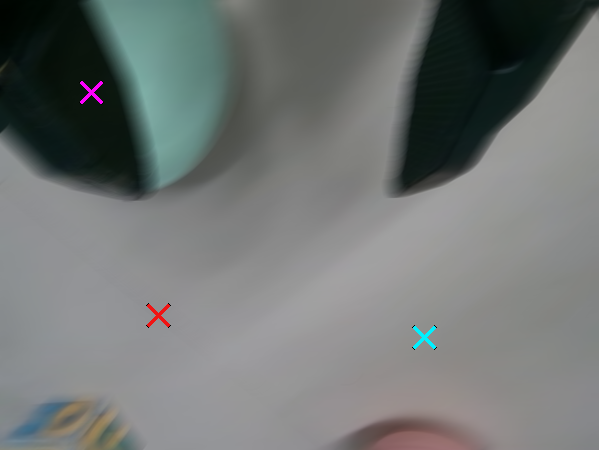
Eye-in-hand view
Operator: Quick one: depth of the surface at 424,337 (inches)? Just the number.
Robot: 10.3
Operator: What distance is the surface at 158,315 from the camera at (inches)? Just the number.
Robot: 12.9
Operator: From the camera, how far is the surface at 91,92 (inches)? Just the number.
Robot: 2.8
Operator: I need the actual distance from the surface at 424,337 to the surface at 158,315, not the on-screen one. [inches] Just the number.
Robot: 8.8
